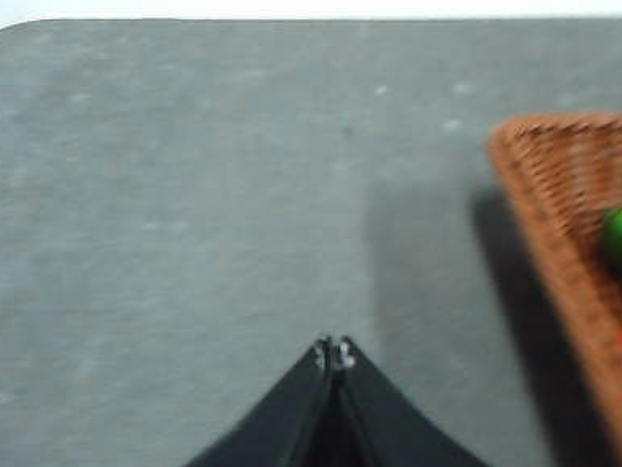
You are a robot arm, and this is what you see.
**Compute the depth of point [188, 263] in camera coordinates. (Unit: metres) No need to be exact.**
0.38 metres.

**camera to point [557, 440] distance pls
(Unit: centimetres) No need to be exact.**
28 centimetres.

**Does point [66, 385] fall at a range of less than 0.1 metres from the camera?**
No.

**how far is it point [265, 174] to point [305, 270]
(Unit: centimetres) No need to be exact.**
11 centimetres.

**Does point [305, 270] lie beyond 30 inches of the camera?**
No.

